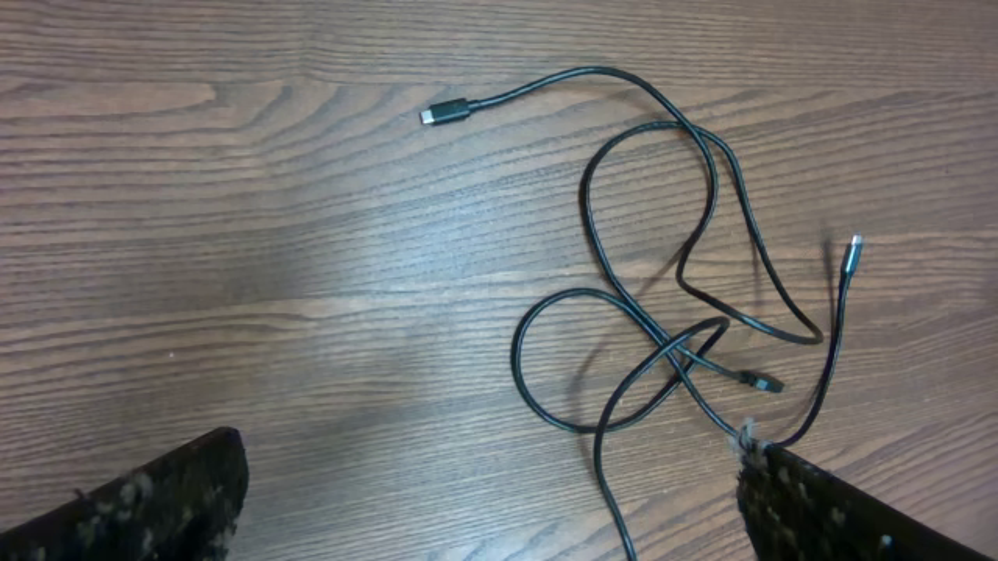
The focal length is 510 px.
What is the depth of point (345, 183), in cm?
29.6
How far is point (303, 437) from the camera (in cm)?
28.7
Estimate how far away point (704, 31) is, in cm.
36.9
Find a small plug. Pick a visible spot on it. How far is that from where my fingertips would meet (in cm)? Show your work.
Where the fingertips would meet: at (495, 460), depth ~ 9.5 cm
Small plug: at (445, 111), depth ~ 30.8 cm
Forward = object depth - fingertip depth = 30.8 - 9.5 = 21.3 cm
Right of the fingertips ~ -3.3 cm
Down from the fingertips ~ -13.7 cm
Straight-line distance = sqrt(forward**2 + right**2 + down**2) = sqrt(21.3**2 + (-3.3)**2 + (-13.7)**2) = 25.5 cm
